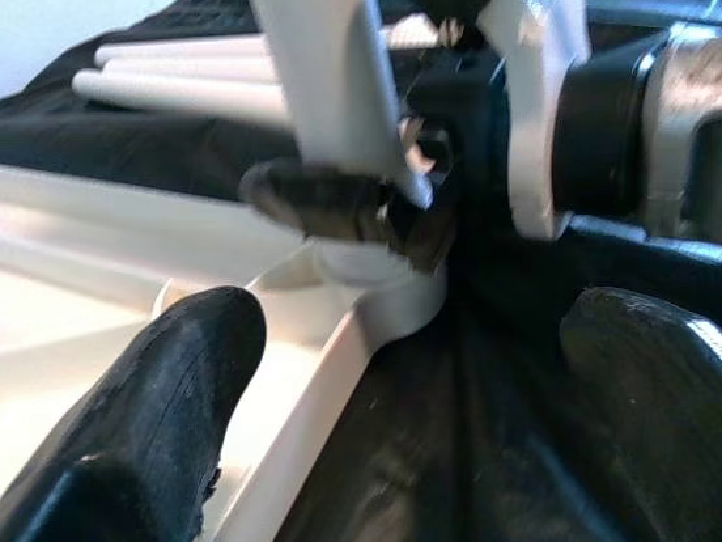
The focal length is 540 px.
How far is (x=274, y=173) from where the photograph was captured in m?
0.177

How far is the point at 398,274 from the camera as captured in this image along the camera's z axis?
7.66 inches

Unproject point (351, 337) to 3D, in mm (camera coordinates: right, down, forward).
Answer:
(-3, 23, 188)

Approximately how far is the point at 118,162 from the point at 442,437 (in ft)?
1.062

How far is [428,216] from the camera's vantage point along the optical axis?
175mm

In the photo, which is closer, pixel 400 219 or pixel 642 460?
pixel 642 460

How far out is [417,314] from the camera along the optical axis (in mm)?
204

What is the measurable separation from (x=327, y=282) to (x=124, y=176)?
0.228 m

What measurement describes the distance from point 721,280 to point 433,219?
100 millimetres

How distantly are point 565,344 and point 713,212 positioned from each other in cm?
6.7

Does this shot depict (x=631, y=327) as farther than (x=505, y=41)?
No

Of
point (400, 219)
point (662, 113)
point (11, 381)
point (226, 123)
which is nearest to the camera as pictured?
point (662, 113)

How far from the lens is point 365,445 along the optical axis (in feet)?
0.575

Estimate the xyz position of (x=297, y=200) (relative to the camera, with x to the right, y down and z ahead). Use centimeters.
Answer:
(-2.1, -2.3, 17.5)

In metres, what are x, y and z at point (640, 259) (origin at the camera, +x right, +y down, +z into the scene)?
(0.103, -0.004, 0.191)

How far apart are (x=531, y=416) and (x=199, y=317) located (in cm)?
12.5

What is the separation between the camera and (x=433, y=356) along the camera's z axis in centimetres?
19.5

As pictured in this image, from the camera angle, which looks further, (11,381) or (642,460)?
(11,381)

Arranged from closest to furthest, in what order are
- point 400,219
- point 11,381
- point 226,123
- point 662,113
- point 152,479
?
point 152,479 → point 662,113 → point 400,219 → point 11,381 → point 226,123

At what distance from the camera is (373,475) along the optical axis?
0.550ft

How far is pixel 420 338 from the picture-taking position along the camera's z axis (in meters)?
0.203

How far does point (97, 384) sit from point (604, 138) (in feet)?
0.427

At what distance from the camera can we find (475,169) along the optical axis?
16.7cm
